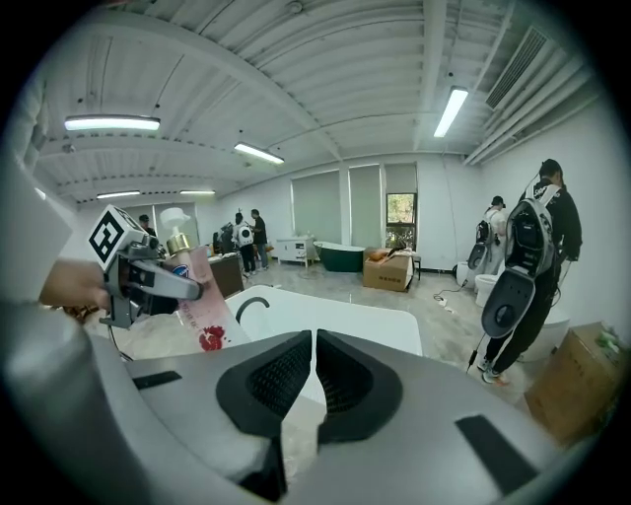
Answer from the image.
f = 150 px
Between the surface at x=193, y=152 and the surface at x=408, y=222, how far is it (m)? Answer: I get 5.346 m.
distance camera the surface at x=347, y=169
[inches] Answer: It's about 142.8 in away.
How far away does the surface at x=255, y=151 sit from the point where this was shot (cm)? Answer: I'd say 236.8 cm.
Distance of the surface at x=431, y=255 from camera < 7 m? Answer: yes
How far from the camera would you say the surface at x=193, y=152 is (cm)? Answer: The camera is 222.5 cm from the surface at x=193, y=152.
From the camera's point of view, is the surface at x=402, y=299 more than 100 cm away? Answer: yes
